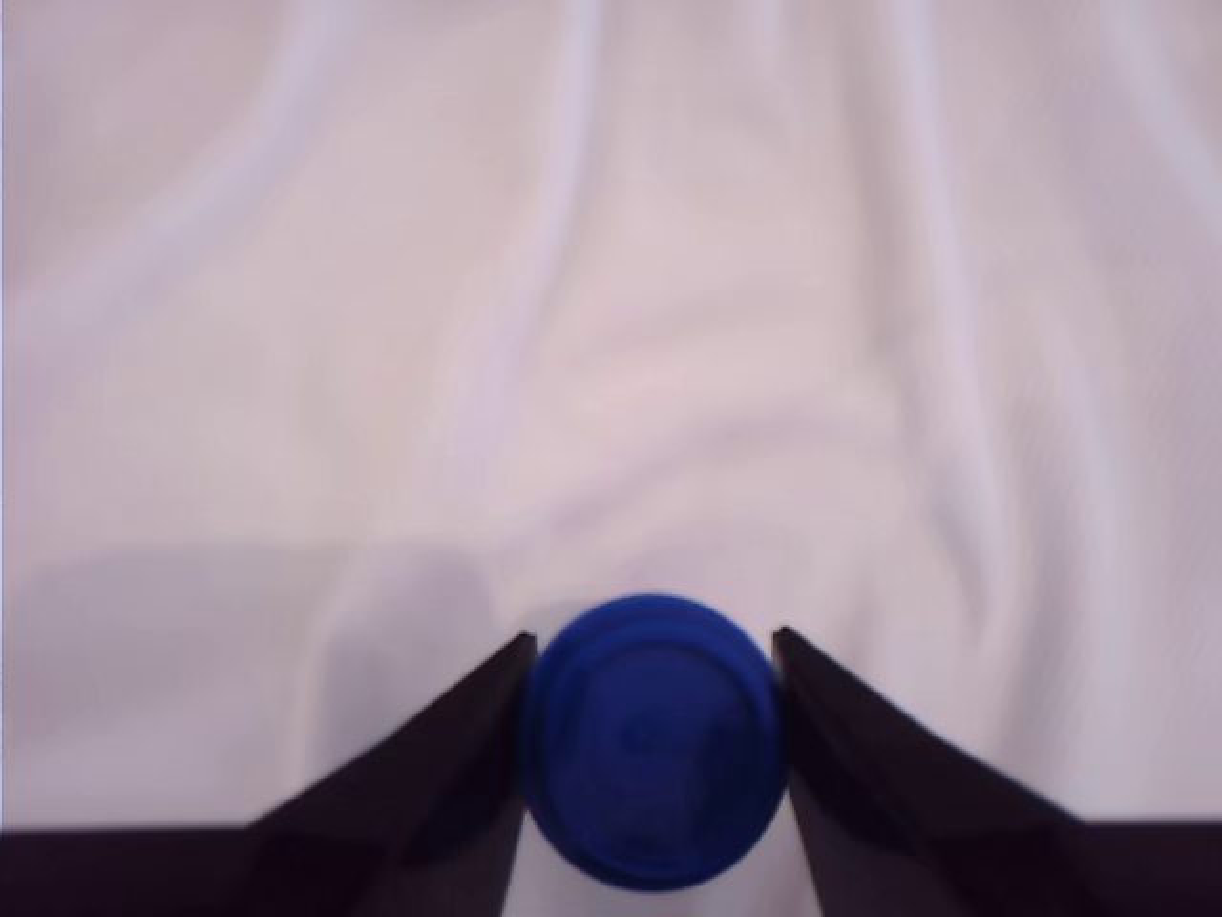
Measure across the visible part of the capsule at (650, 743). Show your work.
Real span ≈ 3.2 cm
Edges: (520, 743), (783, 743)
Span in pixels = 783 - 520 = 263 px
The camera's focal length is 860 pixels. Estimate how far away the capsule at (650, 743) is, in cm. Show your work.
Depth = focal length × real span / span in pixels = 860 × 3.2 / 263 = 10.5 cm
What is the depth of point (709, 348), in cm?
18.7
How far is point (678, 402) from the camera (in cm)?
18.5
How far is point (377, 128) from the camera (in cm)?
18.8
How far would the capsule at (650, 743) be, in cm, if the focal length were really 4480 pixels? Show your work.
Depth = focal length × real span / span in pixels = 4480 × 3.2 / 263 = 54.5 cm
